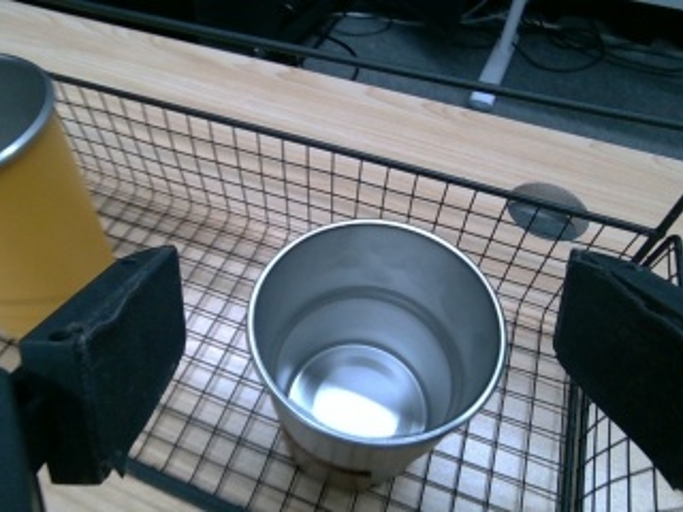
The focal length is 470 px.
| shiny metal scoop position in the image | shiny metal scoop not found |
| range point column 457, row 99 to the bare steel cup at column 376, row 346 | 53 in |
